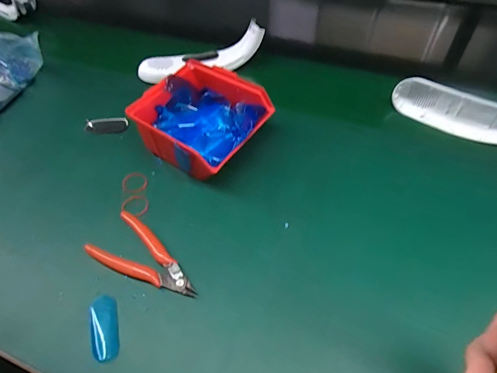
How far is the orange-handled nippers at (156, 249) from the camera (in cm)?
34.1
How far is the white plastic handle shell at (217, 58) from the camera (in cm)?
51.9
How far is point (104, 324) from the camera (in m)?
0.30
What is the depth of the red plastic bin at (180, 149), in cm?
42.0
